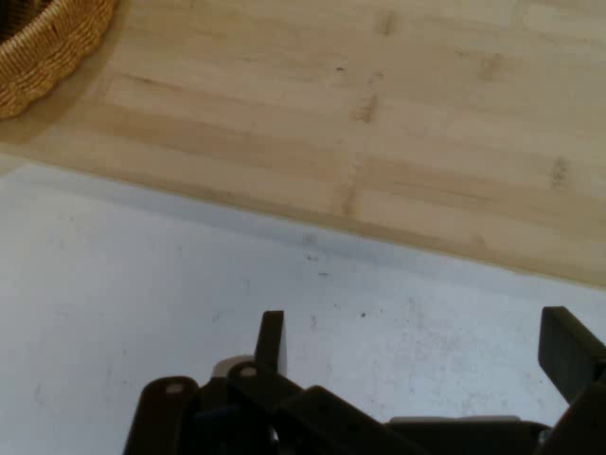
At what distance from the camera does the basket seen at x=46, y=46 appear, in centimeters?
35.6
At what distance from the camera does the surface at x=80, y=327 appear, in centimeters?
36.2
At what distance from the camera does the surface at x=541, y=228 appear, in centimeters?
35.2
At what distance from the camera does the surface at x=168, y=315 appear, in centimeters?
35.9
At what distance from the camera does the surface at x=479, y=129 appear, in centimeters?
37.7
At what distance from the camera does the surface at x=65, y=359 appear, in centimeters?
35.5
